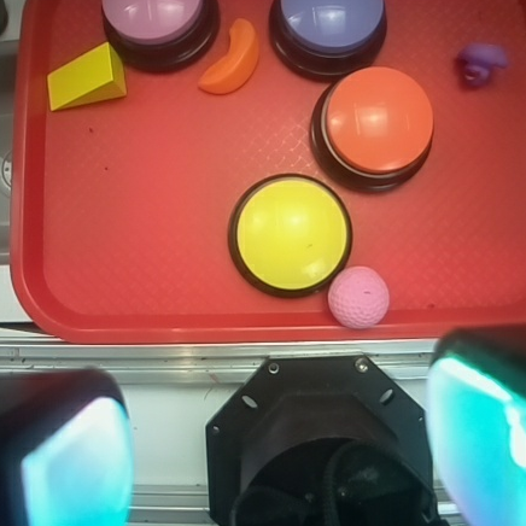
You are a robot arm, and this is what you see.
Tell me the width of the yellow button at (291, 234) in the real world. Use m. around 0.083 metres
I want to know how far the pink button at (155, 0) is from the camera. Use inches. around 10.0 inches
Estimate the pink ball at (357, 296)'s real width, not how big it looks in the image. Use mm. around 42 millimetres
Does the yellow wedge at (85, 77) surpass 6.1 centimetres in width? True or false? false
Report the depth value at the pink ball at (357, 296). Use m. around 0.264 metres
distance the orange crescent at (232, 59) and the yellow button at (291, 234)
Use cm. around 13.2 centimetres
